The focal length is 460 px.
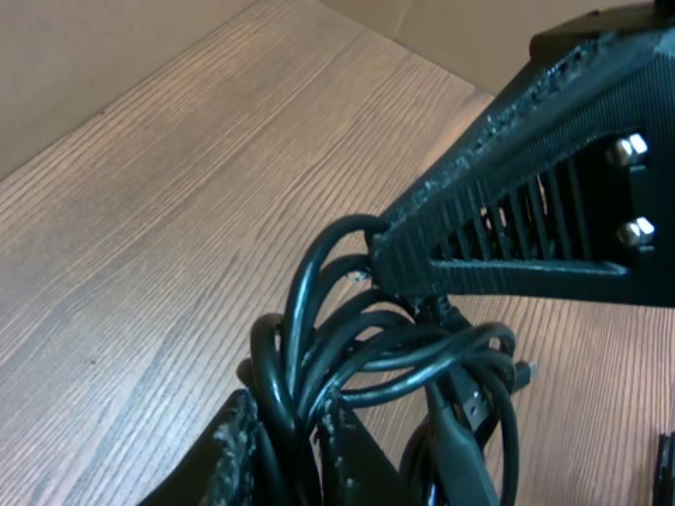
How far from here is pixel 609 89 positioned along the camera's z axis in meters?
0.101

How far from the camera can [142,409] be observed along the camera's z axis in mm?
391

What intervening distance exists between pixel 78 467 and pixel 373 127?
0.535m

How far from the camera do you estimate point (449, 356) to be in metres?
0.124

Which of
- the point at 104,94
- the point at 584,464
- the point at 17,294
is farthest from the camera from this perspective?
the point at 104,94

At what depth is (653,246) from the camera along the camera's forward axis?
114 millimetres

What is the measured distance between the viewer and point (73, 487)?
1.142ft

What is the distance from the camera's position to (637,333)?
59.0 centimetres

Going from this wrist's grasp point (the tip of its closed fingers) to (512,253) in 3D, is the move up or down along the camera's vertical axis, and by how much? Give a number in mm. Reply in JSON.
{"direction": "up", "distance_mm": 34}

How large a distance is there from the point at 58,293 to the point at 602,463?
0.573 meters

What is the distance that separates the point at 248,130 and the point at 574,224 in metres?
0.523

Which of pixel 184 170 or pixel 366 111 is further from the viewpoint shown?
pixel 366 111

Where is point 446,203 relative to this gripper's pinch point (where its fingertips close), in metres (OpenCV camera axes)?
(0.037, -0.046, 0.023)

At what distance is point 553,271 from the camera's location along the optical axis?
12.2 centimetres

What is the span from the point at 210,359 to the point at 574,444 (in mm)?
382

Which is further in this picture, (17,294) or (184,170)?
(184,170)

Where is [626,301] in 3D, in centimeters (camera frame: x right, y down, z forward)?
(7.2, 1.2, 12.0)

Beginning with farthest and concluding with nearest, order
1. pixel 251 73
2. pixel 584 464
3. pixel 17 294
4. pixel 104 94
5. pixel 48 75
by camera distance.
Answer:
pixel 251 73 → pixel 104 94 → pixel 584 464 → pixel 48 75 → pixel 17 294

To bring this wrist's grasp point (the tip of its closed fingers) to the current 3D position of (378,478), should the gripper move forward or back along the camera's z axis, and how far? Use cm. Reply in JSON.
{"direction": "back", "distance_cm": 3.3}

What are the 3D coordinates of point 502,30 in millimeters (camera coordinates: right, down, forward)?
(241, -328, 694)

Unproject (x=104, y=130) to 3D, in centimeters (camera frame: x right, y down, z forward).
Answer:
(-28.4, -15.0, 53.2)

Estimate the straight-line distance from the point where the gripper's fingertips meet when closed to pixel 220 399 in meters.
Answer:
0.350

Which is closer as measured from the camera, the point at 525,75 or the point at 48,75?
the point at 525,75

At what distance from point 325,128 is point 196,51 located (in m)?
0.224

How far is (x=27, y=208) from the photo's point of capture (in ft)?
1.489

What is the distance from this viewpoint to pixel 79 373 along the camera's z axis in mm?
391

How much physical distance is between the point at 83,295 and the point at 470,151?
1.384 feet
